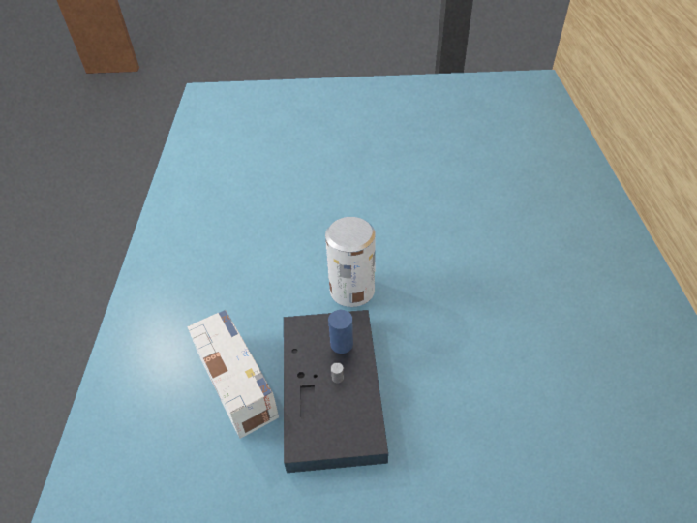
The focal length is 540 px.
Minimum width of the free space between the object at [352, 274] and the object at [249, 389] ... 6 inches
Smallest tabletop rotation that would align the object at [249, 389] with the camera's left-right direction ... 59 deg
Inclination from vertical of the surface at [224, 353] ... 90 deg
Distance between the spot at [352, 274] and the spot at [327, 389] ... 6 inches
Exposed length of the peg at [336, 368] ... 1 inch
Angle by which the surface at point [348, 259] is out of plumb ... 0 deg
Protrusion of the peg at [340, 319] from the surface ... 2 inches
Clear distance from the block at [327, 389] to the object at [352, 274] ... 1 inch
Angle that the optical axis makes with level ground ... 47 deg
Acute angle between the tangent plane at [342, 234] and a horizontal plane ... 0 deg
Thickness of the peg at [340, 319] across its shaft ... 1 inch
